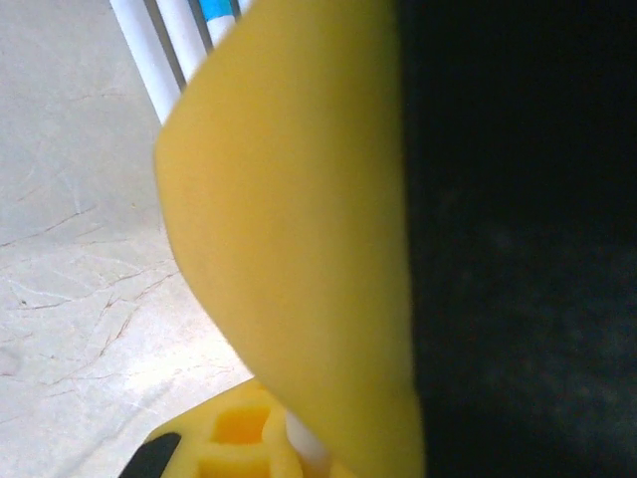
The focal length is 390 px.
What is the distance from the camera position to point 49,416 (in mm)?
137

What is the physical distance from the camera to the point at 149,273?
137 mm

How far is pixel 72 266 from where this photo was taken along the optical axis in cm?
12.9

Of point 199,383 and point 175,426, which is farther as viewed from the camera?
point 199,383

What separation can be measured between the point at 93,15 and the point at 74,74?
0.059 ft

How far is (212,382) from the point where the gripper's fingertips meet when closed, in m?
0.077

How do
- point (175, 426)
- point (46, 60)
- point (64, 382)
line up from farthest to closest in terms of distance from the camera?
point (64, 382), point (46, 60), point (175, 426)

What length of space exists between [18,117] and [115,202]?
1.40 inches

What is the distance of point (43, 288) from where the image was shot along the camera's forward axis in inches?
5.01

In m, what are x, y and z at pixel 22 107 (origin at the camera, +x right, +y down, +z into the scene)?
(-0.086, -0.039, 0.114)

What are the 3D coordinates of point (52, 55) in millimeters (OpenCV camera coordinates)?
(-77, -54, 114)

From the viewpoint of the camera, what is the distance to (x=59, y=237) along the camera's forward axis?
0.125 m

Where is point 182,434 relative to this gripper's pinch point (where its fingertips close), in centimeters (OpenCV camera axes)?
(-2.2, -0.4, -3.1)

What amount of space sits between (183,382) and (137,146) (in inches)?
3.52

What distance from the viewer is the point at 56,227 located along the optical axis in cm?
12.4

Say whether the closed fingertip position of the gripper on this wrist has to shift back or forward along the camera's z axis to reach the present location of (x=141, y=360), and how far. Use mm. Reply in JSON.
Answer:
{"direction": "forward", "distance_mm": 51}

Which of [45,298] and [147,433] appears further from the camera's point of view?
[147,433]

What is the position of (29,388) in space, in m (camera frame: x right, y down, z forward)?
(-0.098, 0.051, 0.133)

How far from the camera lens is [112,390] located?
0.468 feet

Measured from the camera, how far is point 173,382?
15.0 centimetres

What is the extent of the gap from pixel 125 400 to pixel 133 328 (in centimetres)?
3.0

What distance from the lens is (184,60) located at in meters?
0.125

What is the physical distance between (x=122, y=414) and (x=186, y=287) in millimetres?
55

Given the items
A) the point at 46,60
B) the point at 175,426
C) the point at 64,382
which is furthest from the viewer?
the point at 64,382

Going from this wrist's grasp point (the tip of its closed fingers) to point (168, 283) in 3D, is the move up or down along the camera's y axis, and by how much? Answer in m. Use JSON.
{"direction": "up", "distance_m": 0.020}

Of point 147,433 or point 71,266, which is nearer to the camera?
point 71,266

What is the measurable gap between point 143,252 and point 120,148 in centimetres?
3.5
